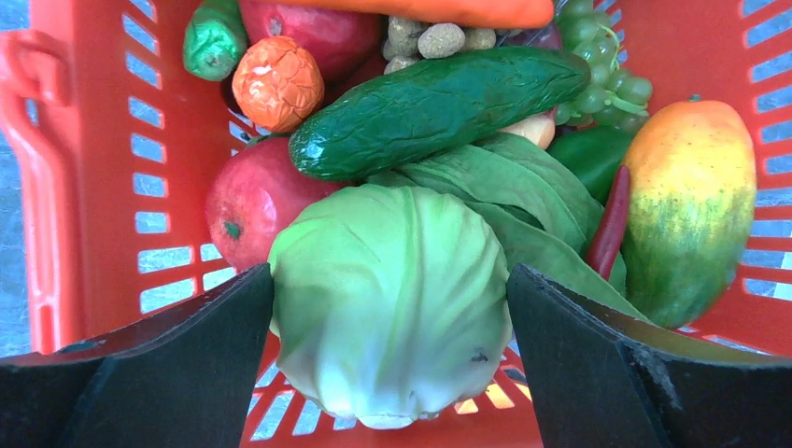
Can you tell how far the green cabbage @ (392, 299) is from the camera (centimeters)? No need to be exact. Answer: Around 13 cm.
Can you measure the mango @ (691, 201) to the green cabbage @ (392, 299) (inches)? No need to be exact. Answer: roughly 6 in
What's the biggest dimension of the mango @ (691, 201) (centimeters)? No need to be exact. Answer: Probably 11 cm.
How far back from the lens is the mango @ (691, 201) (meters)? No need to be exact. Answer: Approximately 0.18 m.
